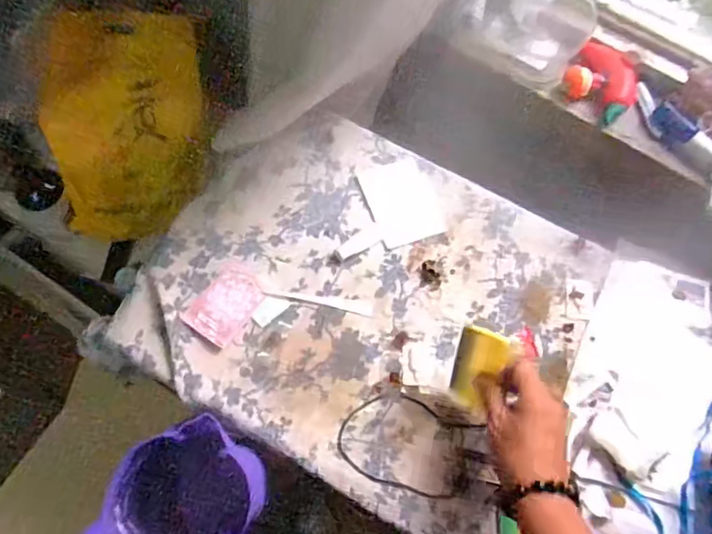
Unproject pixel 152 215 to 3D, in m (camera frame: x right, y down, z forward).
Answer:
(-0.336, -0.086, 0.944)

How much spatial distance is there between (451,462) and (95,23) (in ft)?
2.629

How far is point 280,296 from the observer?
0.653 metres

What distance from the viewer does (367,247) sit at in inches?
27.13

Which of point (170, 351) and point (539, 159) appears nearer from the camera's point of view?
point (170, 351)

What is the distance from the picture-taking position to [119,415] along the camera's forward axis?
1377 millimetres

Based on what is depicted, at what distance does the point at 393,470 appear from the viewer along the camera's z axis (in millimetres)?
596

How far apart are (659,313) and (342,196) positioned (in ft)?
1.314

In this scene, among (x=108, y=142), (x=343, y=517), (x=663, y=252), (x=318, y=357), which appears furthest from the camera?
(x=108, y=142)

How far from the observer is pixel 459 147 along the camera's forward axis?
0.792 metres

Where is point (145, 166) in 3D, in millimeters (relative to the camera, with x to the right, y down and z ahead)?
(-341, -163, 925)

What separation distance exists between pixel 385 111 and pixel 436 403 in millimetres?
403

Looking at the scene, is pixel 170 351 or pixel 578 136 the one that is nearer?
pixel 170 351

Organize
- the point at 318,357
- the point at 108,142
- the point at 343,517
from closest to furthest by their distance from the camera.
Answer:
the point at 343,517 → the point at 318,357 → the point at 108,142

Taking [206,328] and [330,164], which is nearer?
[206,328]

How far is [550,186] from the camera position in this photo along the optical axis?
76.3cm

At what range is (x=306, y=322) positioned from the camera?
64.6cm

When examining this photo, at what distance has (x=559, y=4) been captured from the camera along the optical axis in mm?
718

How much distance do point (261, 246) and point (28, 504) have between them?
1.039 m

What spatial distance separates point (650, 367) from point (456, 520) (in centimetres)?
28.0

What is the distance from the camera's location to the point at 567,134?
736 millimetres

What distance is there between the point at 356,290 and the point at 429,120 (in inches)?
10.97

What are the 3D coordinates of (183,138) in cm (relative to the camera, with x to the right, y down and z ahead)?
(-28.2, -21.0, 93.4)
